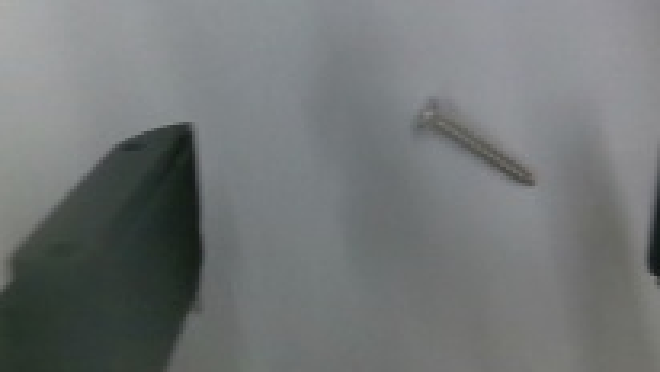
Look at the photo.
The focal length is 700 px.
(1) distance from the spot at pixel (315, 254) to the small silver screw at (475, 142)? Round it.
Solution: About 4 centimetres apart.
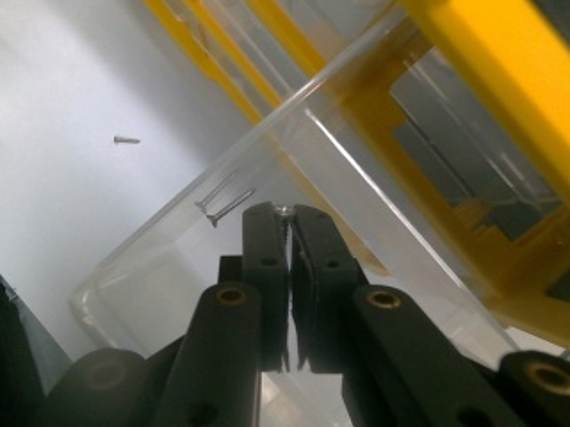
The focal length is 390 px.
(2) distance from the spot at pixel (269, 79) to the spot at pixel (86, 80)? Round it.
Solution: About 22 centimetres apart.
